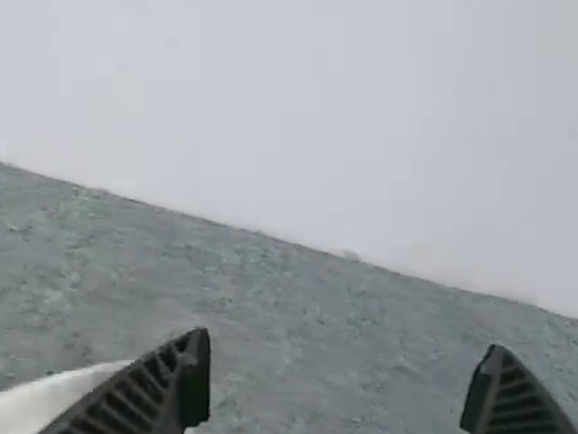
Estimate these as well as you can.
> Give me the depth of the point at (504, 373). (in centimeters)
That's 10.4cm.
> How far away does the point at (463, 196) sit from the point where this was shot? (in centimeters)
About 44.2cm.
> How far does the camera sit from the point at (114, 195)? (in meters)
The depth is 0.512m.
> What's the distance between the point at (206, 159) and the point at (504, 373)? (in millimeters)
Straight line: 385mm.
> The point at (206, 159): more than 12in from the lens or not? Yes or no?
Yes
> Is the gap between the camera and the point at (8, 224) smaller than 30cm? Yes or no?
No
